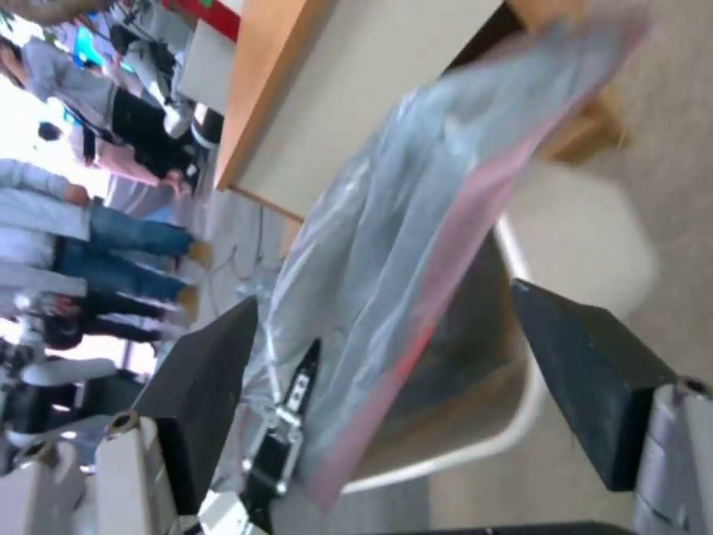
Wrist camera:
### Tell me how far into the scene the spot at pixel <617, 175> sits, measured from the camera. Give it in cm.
approx. 49.7 centimeters

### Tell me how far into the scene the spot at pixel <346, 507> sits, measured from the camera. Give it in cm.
approx. 82.0 centimeters

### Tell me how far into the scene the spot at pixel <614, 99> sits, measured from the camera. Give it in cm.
approx. 51.7 centimeters

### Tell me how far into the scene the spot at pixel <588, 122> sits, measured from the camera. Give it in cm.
approx. 50.7 centimeters

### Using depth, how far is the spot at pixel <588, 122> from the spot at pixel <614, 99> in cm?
approx. 5.4 centimeters

